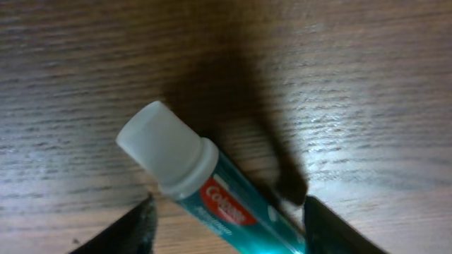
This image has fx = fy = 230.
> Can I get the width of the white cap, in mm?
21 mm.
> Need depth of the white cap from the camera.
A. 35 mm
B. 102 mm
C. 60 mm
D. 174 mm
C
